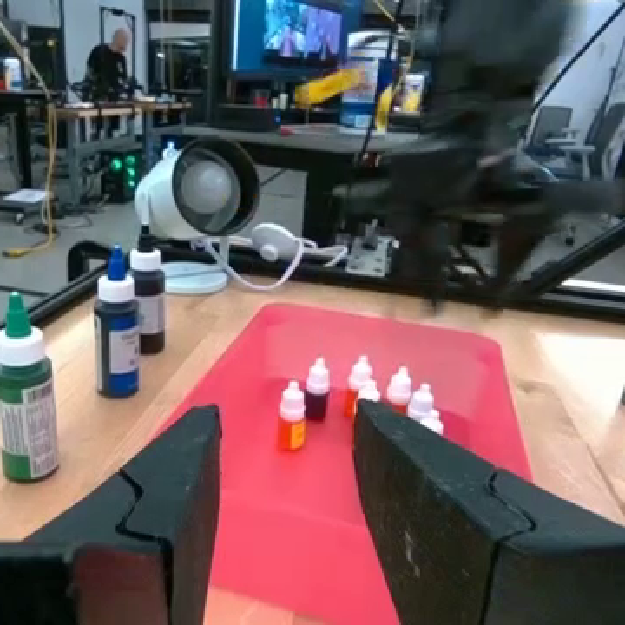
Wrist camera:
As pictured, is the small food coloring bottle @ [292, 424] to the left or the right of the gripper fingers?
a: left
b: right
Answer: b
Which sideways direction is toward the green-capped bottle @ [23, 365] for the gripper, left or right?
a: left
b: right
Answer: a
What is the camera-frame offset (left/right, up/down, forward/back) of the red tray @ [297, 561] relative to the green-capped bottle @ [23, 365]?
a: left by 5.9in, down by 3.4in, back by 2.2in
b: left by 5.9in, up by 3.4in, back by 2.2in
c: right by 5.9in, down by 3.4in, back by 2.2in
d: right by 5.9in, up by 3.4in, back by 2.2in
Answer: c
vertically in the picture, does the red tray @ [297, 561] go down or up to reach the small food coloring bottle @ [292, 424]?
a: down
b: up
Answer: b
